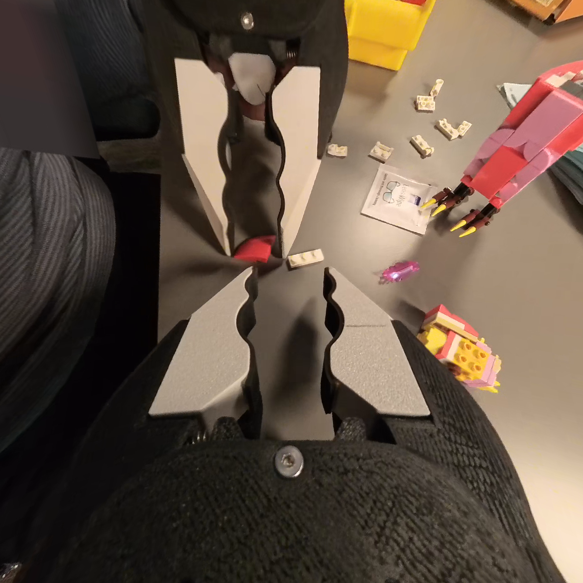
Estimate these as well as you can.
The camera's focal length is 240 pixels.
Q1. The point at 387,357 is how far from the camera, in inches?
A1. The depth is 3.1 in.

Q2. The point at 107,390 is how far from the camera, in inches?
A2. The depth is 8.0 in.

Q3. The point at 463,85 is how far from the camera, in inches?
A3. The depth is 10.0 in.

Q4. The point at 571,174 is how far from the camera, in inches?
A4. The depth is 7.8 in.

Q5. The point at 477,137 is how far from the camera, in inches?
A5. The depth is 8.9 in.

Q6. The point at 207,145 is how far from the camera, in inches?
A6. The depth is 5.2 in.

